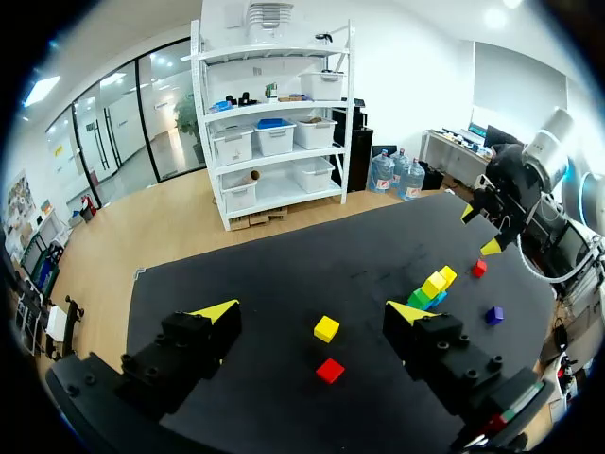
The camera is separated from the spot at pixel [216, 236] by 1.60 metres.
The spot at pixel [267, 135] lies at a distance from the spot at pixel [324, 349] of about 1.39 metres.
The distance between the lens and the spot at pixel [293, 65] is 1.33 metres.
